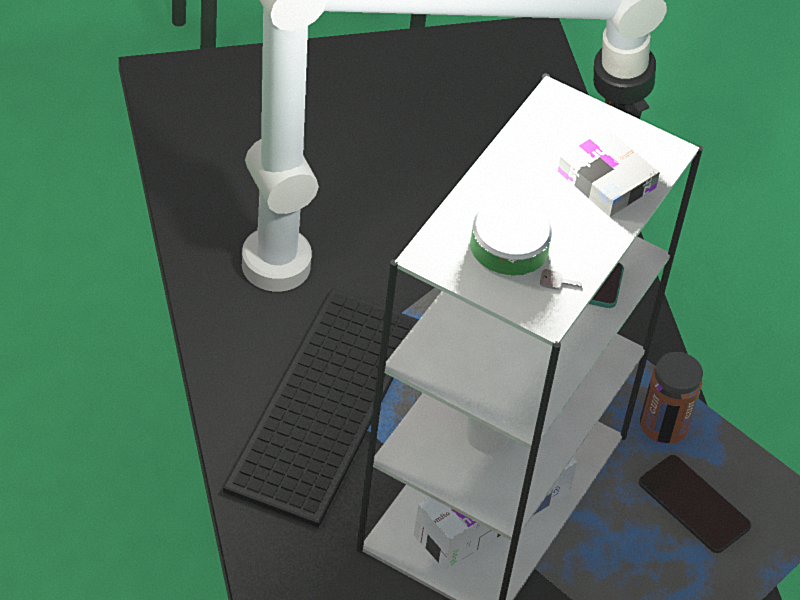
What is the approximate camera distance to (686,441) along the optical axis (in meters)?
2.958

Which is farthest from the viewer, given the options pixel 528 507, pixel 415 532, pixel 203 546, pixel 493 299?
pixel 203 546

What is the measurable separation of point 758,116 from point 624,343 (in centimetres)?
175.1

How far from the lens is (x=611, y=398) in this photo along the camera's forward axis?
9.042 feet

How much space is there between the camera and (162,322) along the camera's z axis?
4.009m

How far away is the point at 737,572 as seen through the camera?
283.4 cm

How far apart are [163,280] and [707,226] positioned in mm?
1487

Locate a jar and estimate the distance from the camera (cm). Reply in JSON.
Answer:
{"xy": [671, 398], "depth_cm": 287.3}

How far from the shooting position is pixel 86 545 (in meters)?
3.700

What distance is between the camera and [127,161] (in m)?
4.248

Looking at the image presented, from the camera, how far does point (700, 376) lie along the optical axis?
9.426ft

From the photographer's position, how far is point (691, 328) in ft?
13.447

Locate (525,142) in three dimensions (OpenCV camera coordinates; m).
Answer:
(0.139, -0.175, 2.518)

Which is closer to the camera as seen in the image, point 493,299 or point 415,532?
point 493,299

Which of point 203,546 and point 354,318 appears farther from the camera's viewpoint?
point 203,546

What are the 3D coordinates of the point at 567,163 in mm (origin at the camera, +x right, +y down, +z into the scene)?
(182, -148, 2469)

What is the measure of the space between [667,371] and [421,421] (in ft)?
1.171

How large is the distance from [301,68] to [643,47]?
1.669ft

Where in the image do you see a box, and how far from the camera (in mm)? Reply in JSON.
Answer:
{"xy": [608, 172], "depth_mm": 2462}
